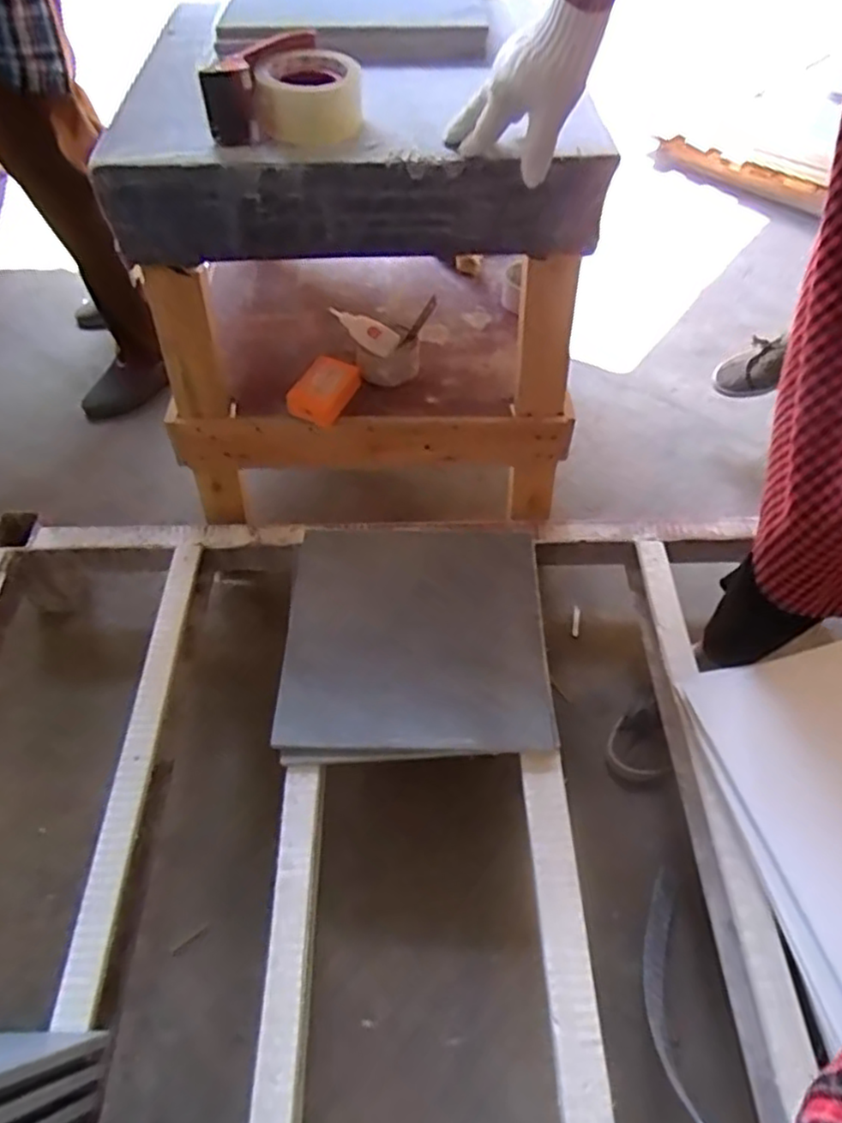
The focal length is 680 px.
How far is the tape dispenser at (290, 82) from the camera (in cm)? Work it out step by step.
Edges: (200, 87), (360, 87)
Real size ~ 15.3 cm
Size in the image = 360 - 200 = 160 px
Distance = focal length * real size / size in the image = 680 * 15.3 / 160 = 65.0 cm
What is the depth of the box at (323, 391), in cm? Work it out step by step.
Edges: (344, 361), (302, 420)
Real size ~ 9.3 cm
Size in the image = sqrt((344 - 302)**2 + (420 - 361)**2) = 72 px
Distance = focal length * real size / size in the image = 680 * 9.3 / 72 = 87.8 cm
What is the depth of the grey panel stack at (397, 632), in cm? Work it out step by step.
Edges: (284, 646), (545, 644)
Real size ~ 31.6 cm
Size in the image = sqrt((545 - 284)**2 + (646 - 644)**2) = 261 px
Distance = focal length * real size / size in the image = 680 * 31.6 / 261 = 82.3 cm
